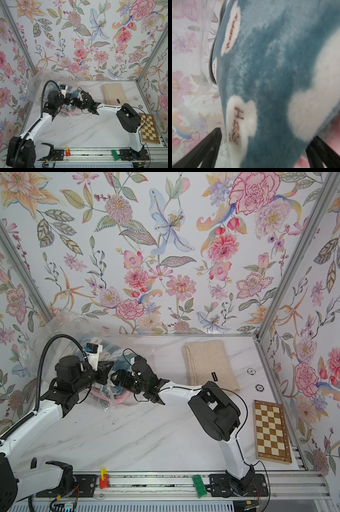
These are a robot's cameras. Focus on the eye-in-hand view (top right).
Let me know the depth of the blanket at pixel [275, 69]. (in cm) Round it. 6
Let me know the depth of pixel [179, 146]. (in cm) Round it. 47
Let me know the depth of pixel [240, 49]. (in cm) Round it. 10
